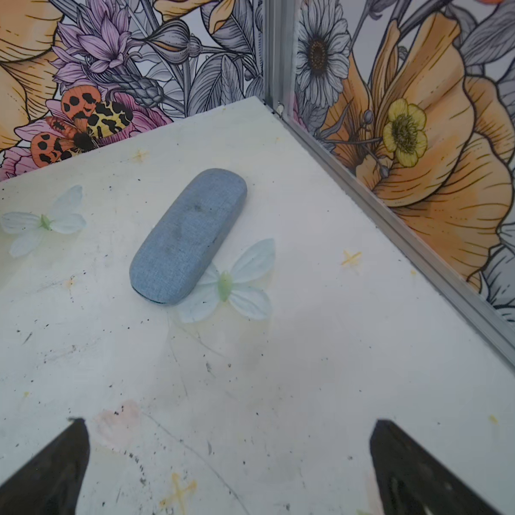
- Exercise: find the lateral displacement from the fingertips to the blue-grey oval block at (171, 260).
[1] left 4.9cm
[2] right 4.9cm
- 1
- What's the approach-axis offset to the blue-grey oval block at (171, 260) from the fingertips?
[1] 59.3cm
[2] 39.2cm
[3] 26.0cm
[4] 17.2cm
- 4
